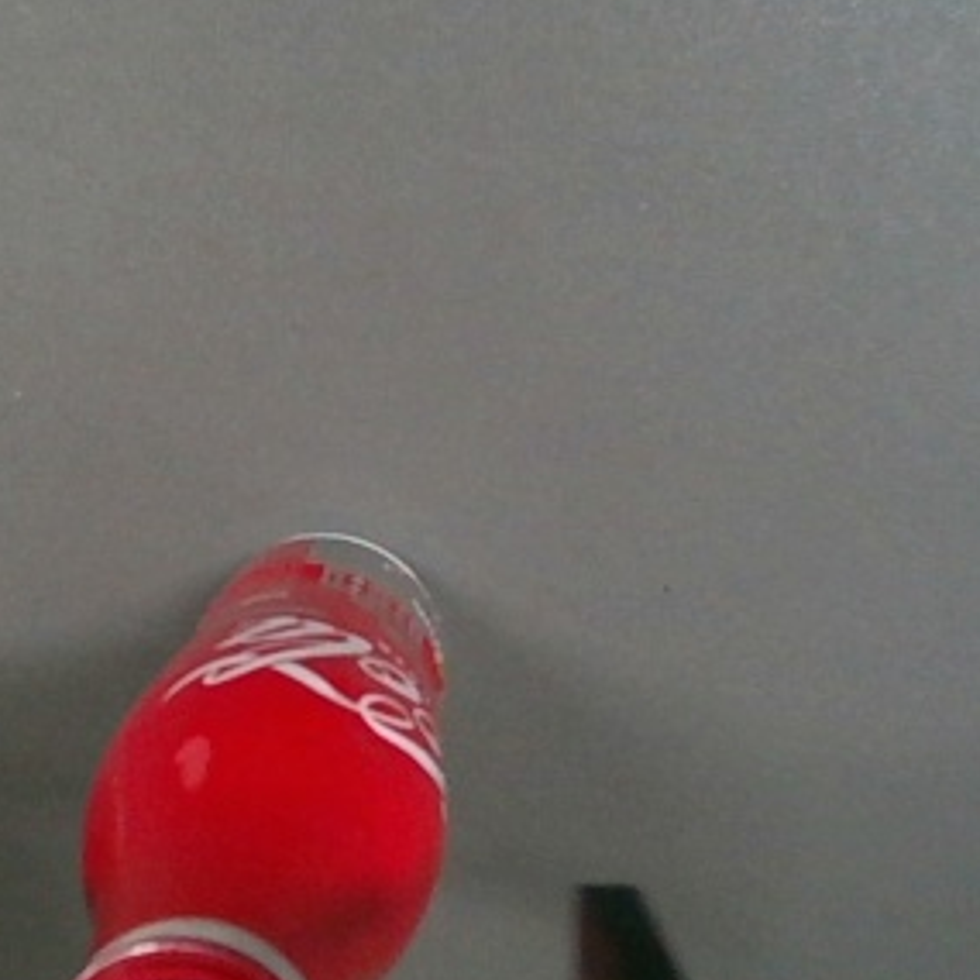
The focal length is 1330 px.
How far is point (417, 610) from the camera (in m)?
0.278
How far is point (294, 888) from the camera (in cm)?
17.0
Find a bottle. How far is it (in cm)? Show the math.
Position in the image: (263, 820)
Opposite edges: (88, 883), (396, 955)
Span in pixels = √((396 - 88)² + (955 - 883)²) = 316 px
True span ≈ 4.3 cm
Depth = focal length · true span / span in pixels = 1330 · 4.3 / 316 = 18.1 cm
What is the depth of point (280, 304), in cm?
29.5
